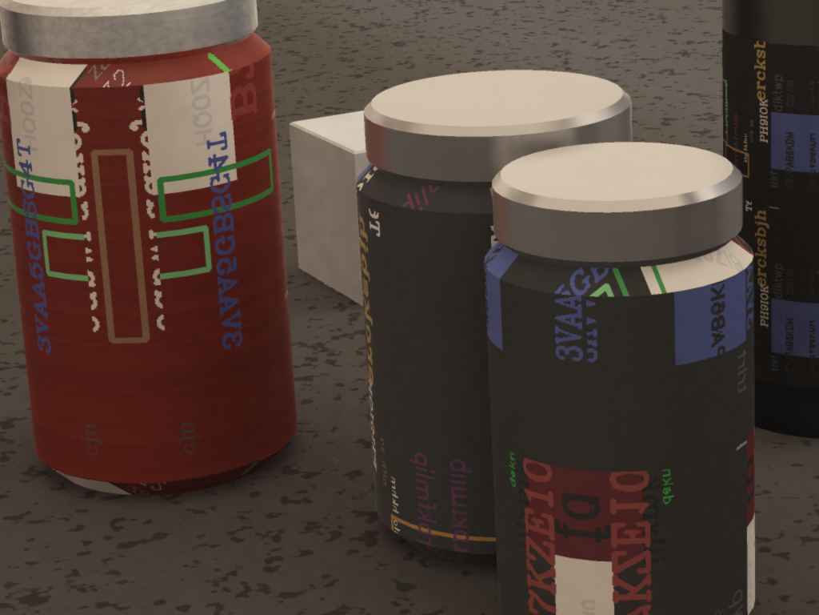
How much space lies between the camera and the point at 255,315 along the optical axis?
626mm

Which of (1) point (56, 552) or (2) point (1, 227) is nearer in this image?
(1) point (56, 552)

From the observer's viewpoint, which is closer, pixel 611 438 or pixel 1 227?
pixel 611 438

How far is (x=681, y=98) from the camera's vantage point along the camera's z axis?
1066 mm

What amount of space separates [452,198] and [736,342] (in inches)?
3.22

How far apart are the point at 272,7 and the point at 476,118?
0.817 m

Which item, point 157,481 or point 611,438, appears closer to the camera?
point 611,438

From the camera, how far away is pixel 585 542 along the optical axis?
1.662 ft

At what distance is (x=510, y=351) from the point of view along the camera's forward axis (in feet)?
1.659

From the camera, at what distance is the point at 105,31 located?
23.22 inches

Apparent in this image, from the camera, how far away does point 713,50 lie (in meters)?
1.165

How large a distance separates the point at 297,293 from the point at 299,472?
6.70 inches

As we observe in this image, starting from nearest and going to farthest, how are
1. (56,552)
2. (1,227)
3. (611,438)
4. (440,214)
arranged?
(611,438)
(440,214)
(56,552)
(1,227)

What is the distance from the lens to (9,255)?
870 millimetres

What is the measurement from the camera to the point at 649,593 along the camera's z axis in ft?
1.668

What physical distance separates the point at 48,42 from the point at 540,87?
0.130 metres

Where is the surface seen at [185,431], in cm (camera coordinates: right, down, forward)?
(-6.1, 3.4, 62.2)

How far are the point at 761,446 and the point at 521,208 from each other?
0.582 ft

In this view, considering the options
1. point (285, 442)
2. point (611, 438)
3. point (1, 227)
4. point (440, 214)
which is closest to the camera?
point (611, 438)

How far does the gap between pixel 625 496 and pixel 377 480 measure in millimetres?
105

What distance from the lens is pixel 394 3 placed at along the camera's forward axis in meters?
1.340

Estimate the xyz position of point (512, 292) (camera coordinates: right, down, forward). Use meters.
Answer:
(0.023, -0.003, 0.500)

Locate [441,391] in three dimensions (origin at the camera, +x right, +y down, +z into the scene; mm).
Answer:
(8, 20, 559)
